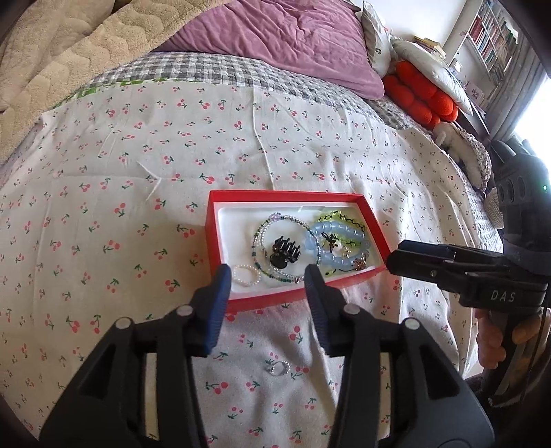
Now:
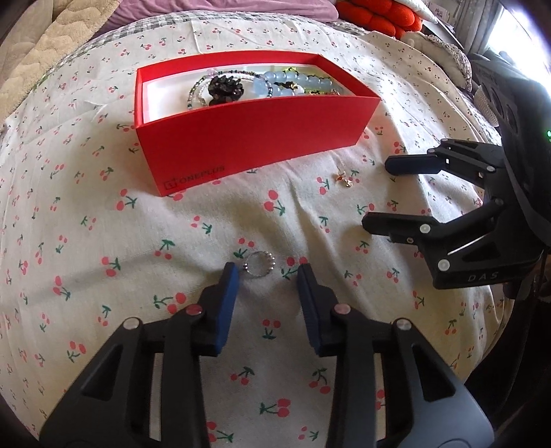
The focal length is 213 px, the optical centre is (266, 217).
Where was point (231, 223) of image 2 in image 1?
[266, 343]
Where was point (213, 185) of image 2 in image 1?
[257, 314]
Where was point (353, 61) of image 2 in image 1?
[386, 169]
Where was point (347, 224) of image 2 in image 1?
hidden
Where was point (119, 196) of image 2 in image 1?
hidden
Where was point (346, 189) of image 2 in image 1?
hidden
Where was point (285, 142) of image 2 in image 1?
hidden
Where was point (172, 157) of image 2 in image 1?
[240, 306]
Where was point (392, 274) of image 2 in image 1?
hidden
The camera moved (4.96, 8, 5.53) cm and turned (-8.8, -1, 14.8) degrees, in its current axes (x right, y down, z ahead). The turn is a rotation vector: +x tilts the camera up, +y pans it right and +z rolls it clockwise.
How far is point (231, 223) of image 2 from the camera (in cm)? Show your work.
In image 1: (266, 343)
Lens distortion: too large to triangulate
Estimated depth ≈ 12.7 cm
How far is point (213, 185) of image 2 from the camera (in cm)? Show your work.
In image 1: (257, 314)
Lens distortion: too large to triangulate
Estimated depth ≈ 13.5 cm
